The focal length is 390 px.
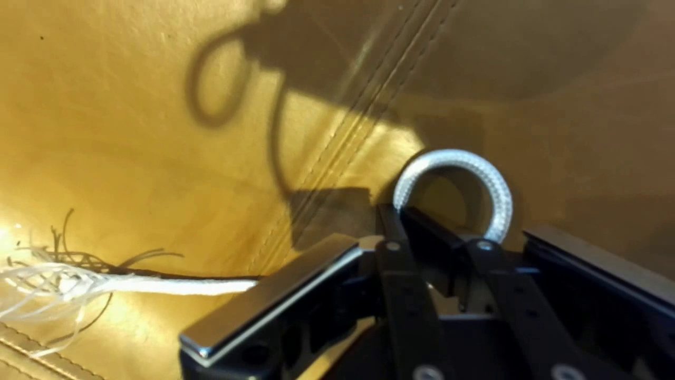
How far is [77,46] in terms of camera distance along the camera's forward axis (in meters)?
0.168

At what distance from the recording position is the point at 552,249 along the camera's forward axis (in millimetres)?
119

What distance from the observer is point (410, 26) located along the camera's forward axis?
0.149 m

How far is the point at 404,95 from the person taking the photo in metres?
0.156

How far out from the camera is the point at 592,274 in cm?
10.6

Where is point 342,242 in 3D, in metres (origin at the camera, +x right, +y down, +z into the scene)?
(0.002, 0.017, 0.127)

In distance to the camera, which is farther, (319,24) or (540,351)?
(319,24)

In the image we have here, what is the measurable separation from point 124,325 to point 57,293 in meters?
0.038

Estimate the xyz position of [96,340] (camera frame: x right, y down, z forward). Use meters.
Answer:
(-0.127, 0.079, 0.205)

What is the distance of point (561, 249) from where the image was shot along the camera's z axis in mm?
116

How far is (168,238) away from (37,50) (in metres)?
0.100

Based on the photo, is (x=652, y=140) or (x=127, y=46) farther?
(x=127, y=46)

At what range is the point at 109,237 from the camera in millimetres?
193

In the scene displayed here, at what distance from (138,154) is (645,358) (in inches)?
7.69

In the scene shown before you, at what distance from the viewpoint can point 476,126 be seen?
0.505 feet

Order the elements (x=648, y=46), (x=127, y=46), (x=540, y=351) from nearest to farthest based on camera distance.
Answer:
1. (x=540, y=351)
2. (x=648, y=46)
3. (x=127, y=46)

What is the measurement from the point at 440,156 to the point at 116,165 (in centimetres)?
14.8

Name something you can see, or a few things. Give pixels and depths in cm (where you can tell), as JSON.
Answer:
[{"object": "golden leather seat", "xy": [132, 121], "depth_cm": 17.5}, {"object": "white looped cord", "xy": [454, 157]}]
